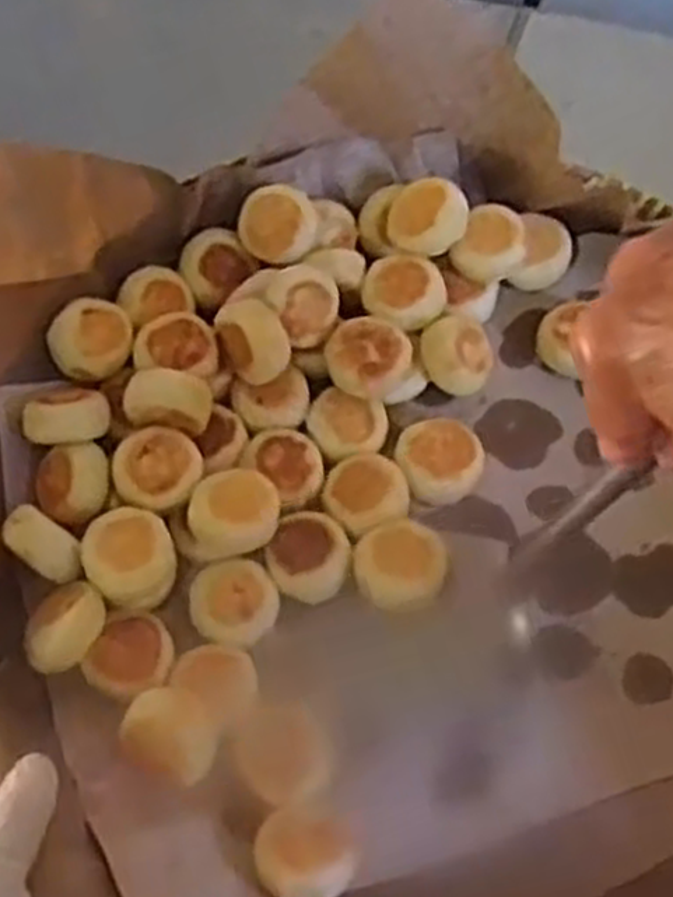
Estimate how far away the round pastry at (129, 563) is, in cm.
49.3
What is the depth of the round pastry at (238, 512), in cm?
49.8
